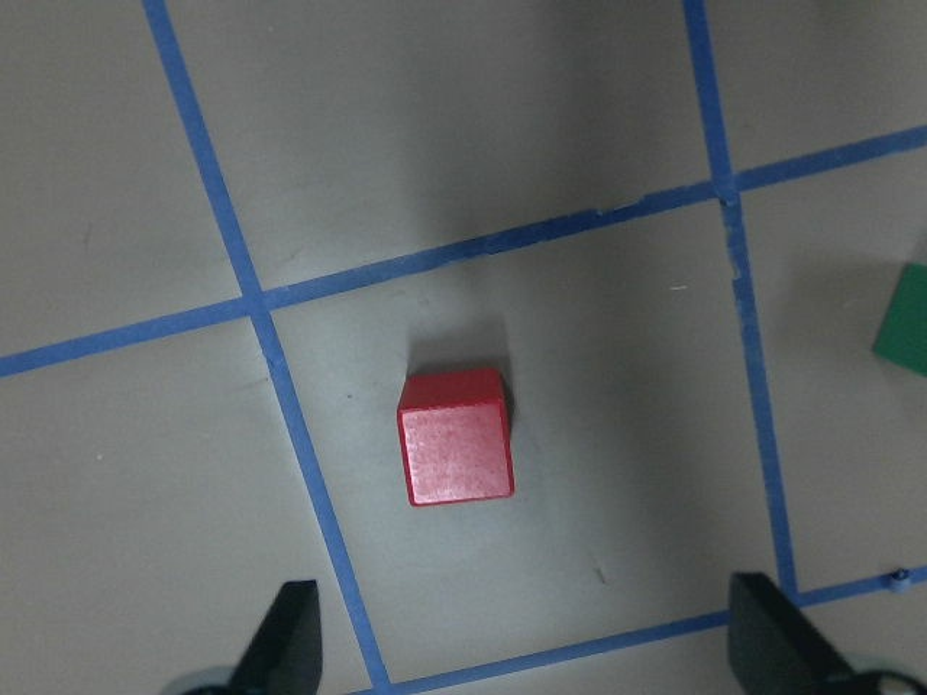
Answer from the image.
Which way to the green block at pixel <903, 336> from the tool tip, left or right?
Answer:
right
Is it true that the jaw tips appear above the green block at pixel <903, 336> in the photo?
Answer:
no
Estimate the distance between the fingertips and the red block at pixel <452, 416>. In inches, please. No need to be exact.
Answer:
6 in
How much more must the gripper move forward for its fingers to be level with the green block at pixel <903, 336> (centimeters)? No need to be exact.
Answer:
17 cm
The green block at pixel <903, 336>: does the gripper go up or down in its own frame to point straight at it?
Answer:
up
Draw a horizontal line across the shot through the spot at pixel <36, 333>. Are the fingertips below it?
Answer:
yes
